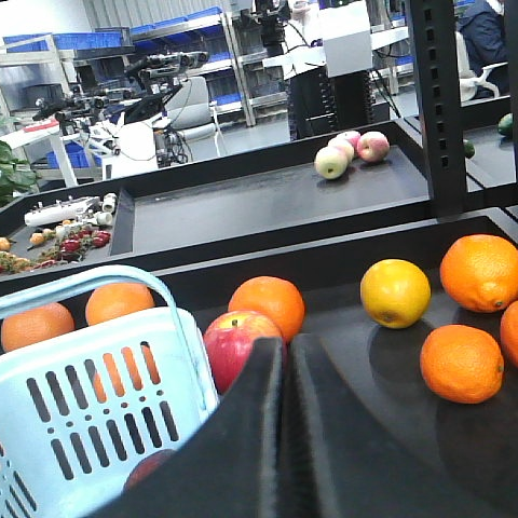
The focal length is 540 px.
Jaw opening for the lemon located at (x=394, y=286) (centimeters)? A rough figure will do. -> approximately 8 cm
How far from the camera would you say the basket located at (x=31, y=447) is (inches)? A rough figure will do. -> approximately 18 in
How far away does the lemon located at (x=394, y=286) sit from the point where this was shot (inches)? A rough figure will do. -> approximately 24 in
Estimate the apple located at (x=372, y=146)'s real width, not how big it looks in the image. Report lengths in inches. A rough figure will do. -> approximately 3 in
